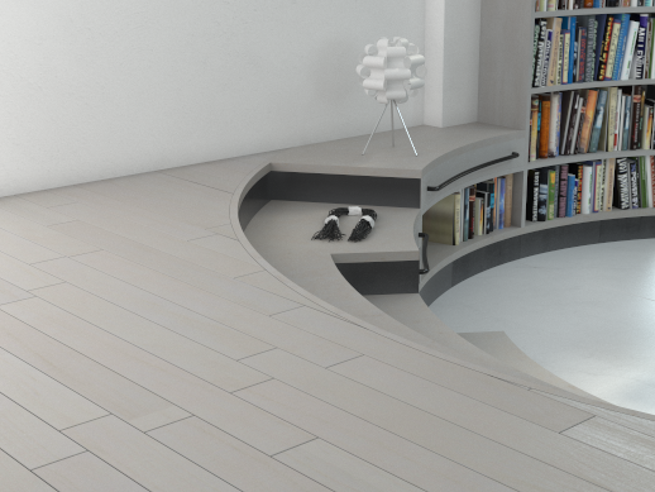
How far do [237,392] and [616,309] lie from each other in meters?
3.03

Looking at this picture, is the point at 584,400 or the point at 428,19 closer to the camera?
the point at 584,400

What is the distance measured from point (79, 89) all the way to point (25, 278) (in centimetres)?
138

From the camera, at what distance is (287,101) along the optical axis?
5.34 m

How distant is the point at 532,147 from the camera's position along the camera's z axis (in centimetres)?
593

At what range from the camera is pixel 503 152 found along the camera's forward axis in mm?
5711

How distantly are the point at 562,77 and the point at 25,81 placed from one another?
2809 mm

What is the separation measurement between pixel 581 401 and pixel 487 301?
2802mm

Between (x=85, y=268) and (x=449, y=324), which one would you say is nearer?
(x=85, y=268)

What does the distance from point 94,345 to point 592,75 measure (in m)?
3.87

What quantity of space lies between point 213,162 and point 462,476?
3.11 m

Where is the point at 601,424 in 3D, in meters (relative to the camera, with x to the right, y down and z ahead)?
(0.60, 0.39, 2.41)

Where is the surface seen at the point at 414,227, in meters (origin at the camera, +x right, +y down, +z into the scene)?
(0.37, -0.08, 4.73)

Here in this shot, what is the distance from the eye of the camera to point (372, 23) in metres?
5.59

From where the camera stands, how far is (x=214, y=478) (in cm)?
220

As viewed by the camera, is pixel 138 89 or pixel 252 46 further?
pixel 252 46

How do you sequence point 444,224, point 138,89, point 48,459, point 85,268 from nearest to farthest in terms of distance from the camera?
point 48,459, point 85,268, point 138,89, point 444,224

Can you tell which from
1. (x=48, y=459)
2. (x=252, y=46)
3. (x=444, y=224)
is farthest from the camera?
(x=444, y=224)

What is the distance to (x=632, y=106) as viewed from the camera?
20.1ft

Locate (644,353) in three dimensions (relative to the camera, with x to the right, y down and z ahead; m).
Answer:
(1.33, 0.45, 4.66)

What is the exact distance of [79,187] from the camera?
4.63 meters

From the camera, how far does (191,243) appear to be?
12.5 feet

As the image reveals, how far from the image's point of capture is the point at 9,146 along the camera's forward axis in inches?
176
